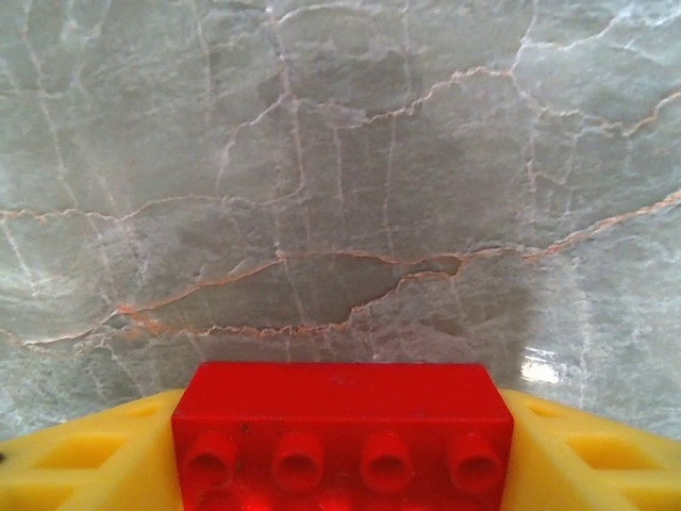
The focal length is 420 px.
Give the depth of the red brick seen at (341, 410) relative to the camera. [centimeters]
=> 7.5
What distance separates the surface at (571, 89) from the camera? [centimeters]
=> 7.6
Checking: how far is the surface at (209, 338) from the red brick seen at (341, 410)? [centimeters]
=> 3.5
For the log: distance between the surface at (571, 89) and the surface at (662, 471)? [centimeters]
=> 6.4
Estimate the distance between the camera and the surface at (325, 359). [centimeters]
=> 9.4
